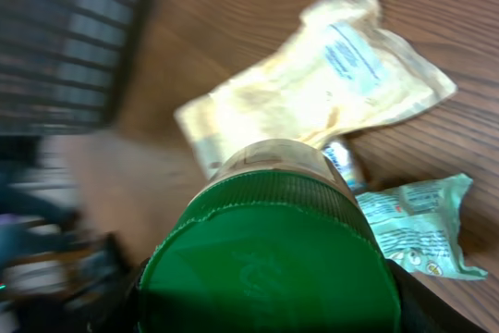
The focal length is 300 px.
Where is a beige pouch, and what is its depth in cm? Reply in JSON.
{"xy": [346, 81], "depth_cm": 24.3}
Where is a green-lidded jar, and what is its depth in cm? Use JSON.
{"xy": [267, 264], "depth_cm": 6.8}
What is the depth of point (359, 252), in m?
0.068
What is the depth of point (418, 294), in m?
0.079
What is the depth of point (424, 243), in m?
0.206
